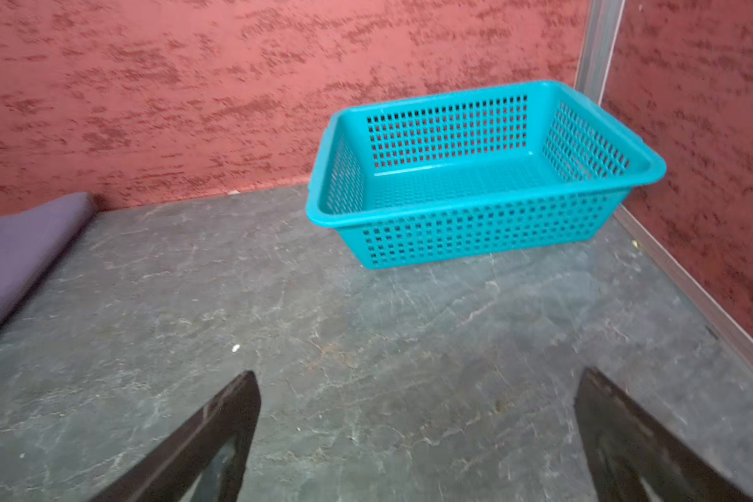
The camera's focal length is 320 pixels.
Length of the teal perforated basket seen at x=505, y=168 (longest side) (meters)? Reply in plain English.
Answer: Judging from the image, the teal perforated basket seen at x=505, y=168 is about 0.349 meters long.
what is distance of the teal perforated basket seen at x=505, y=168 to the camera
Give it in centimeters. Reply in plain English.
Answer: In camera coordinates, the teal perforated basket seen at x=505, y=168 has a depth of 51.1 centimeters.
